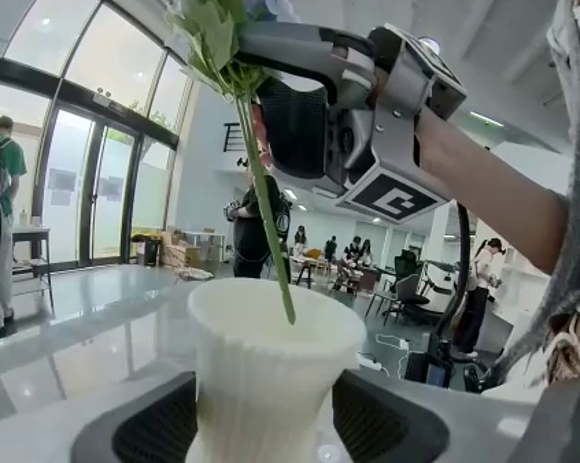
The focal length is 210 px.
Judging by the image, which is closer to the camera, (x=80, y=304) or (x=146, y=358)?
(x=146, y=358)

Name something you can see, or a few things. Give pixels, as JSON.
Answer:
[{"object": "cream ribbed vase", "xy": [261, 397]}, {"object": "stem", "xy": [266, 214]}]

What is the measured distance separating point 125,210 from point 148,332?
3.633 m

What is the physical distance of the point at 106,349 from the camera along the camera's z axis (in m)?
0.258

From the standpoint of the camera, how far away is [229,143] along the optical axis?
16.694 feet

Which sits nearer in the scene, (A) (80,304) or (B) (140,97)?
(A) (80,304)

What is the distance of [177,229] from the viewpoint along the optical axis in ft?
12.746

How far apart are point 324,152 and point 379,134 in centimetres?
4.1

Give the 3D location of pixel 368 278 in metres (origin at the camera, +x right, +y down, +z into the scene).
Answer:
(1.810, 1.038, 4.592)

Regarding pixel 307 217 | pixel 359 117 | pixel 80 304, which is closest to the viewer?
pixel 359 117

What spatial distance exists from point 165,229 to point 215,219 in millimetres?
1516

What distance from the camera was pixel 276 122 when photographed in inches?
5.92

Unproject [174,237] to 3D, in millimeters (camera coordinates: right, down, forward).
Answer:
(-2124, 60, 3497)

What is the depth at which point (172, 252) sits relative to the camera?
3399 mm

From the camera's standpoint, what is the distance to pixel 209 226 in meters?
4.962

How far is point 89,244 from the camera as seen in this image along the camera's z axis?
2.339 m

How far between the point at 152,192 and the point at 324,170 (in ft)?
14.231

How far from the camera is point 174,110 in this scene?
146.13 inches
